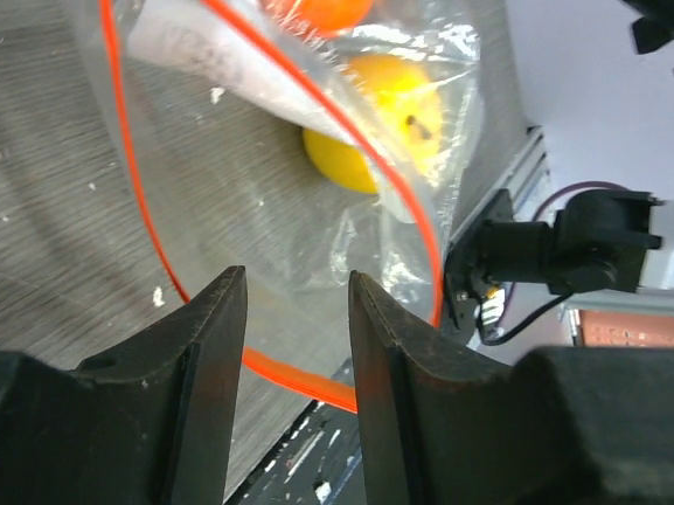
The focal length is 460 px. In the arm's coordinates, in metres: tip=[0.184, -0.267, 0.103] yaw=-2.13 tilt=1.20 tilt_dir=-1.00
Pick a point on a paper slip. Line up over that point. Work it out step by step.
Paper slip: pixel (209, 54)
Where the gripper would land: (151, 277)
Offset right in the picture ≈ -0.041 m (measured parallel to the ground, though from here the point appears right of the landing spot)
Offset up in the picture ≈ 0.059 m
Picture right, in the arm's axes = (cos(yaw), sin(yaw)) = (cos(-2.13), sin(-2.13)) = (-0.531, -0.848)
Picture up, in the arm's axes = (-sin(yaw), cos(yaw)) = (0.848, -0.531)
Move = offset right × picture right + offset up × picture up = -0.041 × (-0.531, -0.848) + 0.059 × (0.848, -0.531) = (0.072, 0.003) m
Goal = tip + move = (0.184, -0.267) + (0.072, 0.003) = (0.256, -0.264) m
Distance to move = √(0.072² + 0.003²) = 0.072 m
Lined up before the move (within 0.02 m)? 0.072 ≥ 0.02, so no
